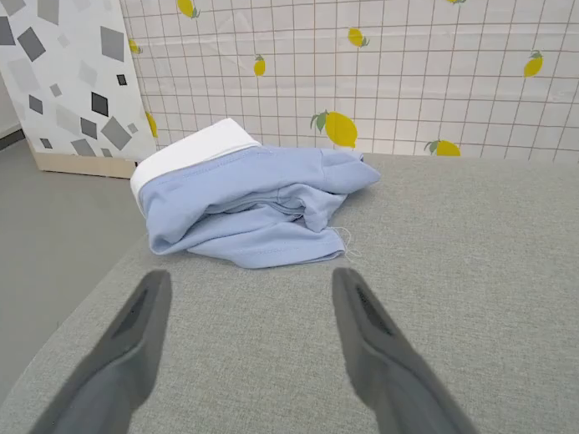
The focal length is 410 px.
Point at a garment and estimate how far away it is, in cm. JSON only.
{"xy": [241, 208], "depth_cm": 38.9}
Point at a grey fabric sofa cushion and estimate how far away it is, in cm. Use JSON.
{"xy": [568, 279], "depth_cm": 30.2}
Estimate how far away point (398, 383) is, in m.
0.077
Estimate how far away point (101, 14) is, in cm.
108.1
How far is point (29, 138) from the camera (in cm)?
147.6
